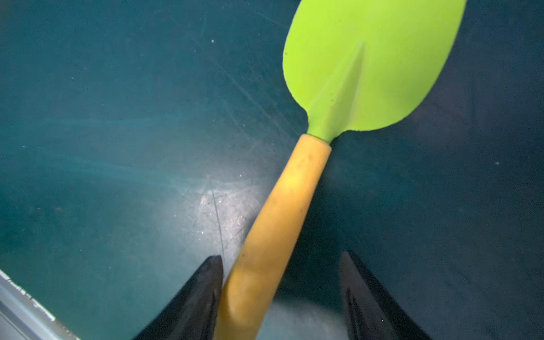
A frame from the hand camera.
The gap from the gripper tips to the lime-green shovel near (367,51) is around 10.6 cm.
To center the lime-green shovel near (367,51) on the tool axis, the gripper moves 3.9 cm right and 9.1 cm up.
